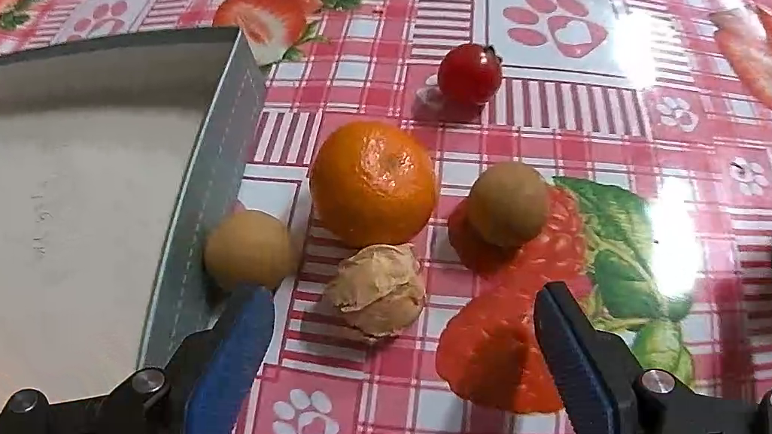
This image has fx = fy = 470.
Question: If I poke the white tray at pixel (65,183) on its right side, will it slide toward the centre of the photo?
Answer: no

Question: Taking min over x of the image's centre point and the white tray at pixel (65,183), which would be picked, the centre or the object?
Answer: the object

